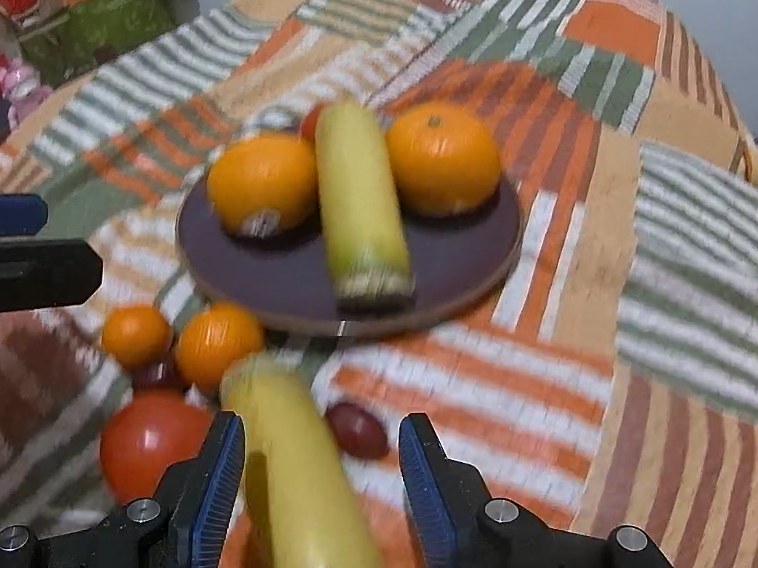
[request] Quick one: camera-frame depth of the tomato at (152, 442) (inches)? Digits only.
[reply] 5.2
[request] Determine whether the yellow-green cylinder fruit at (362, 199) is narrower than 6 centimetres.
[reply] Yes.
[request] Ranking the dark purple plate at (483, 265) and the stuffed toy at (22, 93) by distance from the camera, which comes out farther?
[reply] stuffed toy
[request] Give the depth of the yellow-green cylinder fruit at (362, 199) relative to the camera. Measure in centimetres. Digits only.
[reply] 19.1
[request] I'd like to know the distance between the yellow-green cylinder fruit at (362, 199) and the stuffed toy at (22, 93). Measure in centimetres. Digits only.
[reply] 95.9
